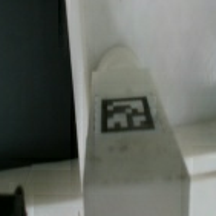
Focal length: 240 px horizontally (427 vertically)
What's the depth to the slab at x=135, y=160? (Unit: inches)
3.1

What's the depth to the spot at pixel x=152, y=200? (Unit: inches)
2.9

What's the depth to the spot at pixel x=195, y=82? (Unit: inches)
6.3

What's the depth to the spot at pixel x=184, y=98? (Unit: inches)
6.4

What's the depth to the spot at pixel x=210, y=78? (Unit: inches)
6.3

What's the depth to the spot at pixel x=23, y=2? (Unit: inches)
5.8

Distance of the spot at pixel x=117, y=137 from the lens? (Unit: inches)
3.5

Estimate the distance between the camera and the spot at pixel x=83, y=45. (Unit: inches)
5.1

